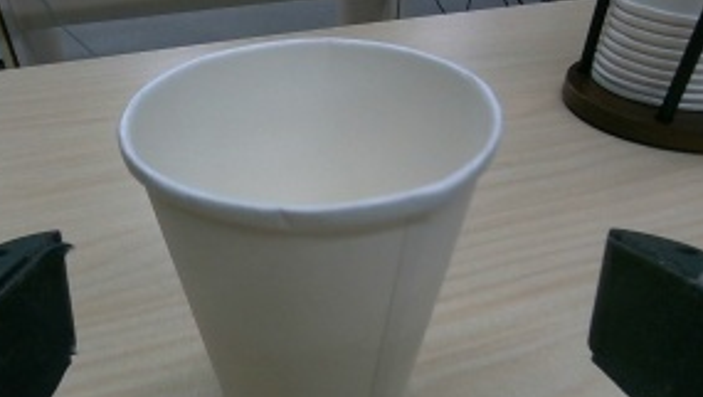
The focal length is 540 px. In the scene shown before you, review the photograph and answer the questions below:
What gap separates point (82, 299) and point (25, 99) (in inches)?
7.98

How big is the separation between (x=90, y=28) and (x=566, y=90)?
2027mm

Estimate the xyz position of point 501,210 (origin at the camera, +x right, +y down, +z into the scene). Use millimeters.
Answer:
(62, 5, 231)

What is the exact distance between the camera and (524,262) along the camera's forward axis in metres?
0.205

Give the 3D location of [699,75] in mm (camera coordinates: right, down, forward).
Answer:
(164, -59, 275)

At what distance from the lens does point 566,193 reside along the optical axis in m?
0.244

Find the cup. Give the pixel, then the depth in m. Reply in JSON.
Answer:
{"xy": [309, 245], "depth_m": 0.086}

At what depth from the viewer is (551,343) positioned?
6.84 inches

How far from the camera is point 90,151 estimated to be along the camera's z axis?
0.265 meters

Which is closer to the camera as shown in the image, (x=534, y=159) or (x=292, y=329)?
(x=292, y=329)

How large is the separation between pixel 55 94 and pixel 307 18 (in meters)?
2.124

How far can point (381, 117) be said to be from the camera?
0.140 metres

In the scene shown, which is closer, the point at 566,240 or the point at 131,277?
the point at 131,277

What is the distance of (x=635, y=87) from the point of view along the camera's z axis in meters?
0.292

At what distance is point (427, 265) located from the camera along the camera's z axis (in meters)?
0.103

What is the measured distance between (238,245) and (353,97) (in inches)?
2.65

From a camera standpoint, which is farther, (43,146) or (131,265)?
(43,146)

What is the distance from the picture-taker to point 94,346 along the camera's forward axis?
161 mm
